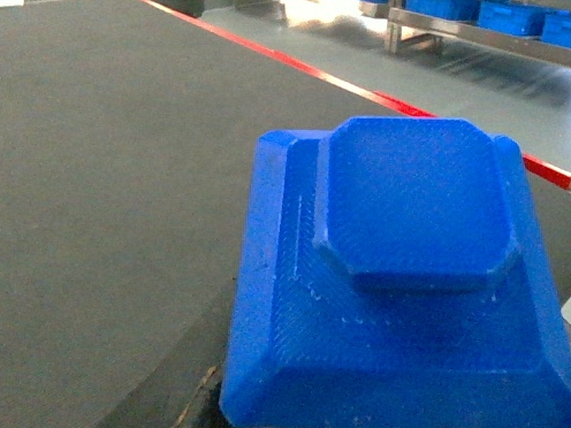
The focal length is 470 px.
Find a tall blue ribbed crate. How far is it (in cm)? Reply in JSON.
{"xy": [397, 305], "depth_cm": 6.3}
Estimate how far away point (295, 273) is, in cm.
6.3
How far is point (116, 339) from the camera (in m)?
0.325
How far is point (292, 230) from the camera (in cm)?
6.7
